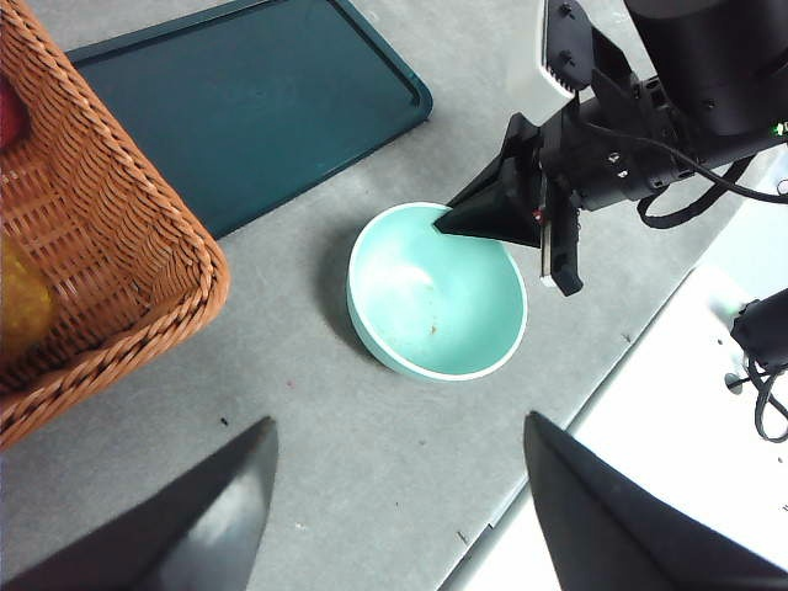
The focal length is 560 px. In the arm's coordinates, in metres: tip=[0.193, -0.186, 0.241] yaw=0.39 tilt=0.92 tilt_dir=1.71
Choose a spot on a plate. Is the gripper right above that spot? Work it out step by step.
Plate: pixel (234, 111)
Where the gripper would land: (281, 545)
Offset right in the image ≈ -0.066 m
Offset up in the image ≈ 0.286 m
Image right, in the arm's axes = (cos(yaw), sin(yaw)) = (cos(0.39), sin(0.39)) = (0.925, 0.380)
Image up, in the arm's axes = (-sin(yaw), cos(yaw)) = (-0.380, 0.925)
Move = offset right * image right + offset up * image up = -0.066 * (0.925, 0.380) + 0.286 * (-0.380, 0.925) = (-0.170, 0.239) m
Target = tip + move = (0.193, -0.186) + (-0.170, 0.239) = (0.023, 0.053) m
Length of the move = sqrt((-0.170)^2 + 0.239^2) = 0.293 m
Lined up (within 0.02 m)? 0.293 >= 0.02, so no
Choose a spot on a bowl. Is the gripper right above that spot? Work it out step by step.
Bowl: pixel (432, 297)
Where the gripper would land: (281, 545)
Offset right in the image ≈ 0.092 m
Offset up in the image ≈ 0.168 m
Image right, in the arm's axes = (cos(yaw), sin(yaw)) = (cos(0.39), sin(0.39)) = (0.925, 0.380)
Image up, in the arm's axes = (-sin(yaw), cos(yaw)) = (-0.380, 0.925)
Move = offset right * image right + offset up * image up = 0.092 * (0.925, 0.380) + 0.168 * (-0.380, 0.925) = (0.021, 0.190) m
Target = tip + move = (0.193, -0.186) + (0.021, 0.190) = (0.214, 0.004) m
Length of the move = sqrt(0.021^2 + 0.190^2) = 0.191 m
Lined up (within 0.02 m)? 0.191 >= 0.02, so no
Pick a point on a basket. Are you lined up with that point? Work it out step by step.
Basket: pixel (99, 248)
Where the gripper would land: (281, 545)
Offset right in the image ≈ -0.123 m
Offset up in the image ≈ 0.152 m
Image right, in the arm's axes = (cos(yaw), sin(yaw)) = (cos(0.39), sin(0.39)) = (0.925, 0.380)
Image up, in the arm's axes = (-sin(yaw), cos(yaw)) = (-0.380, 0.925)
Move = offset right * image right + offset up * image up = -0.123 * (0.925, 0.380) + 0.152 * (-0.380, 0.925) = (-0.172, 0.094) m
Target = tip + move = (0.193, -0.186) + (-0.172, 0.094) = (0.021, -0.092) m
Length of the move = sqrt((-0.172)^2 + 0.094^2) = 0.196 m
Lined up (within 0.02 m)? 0.196 >= 0.02, so no
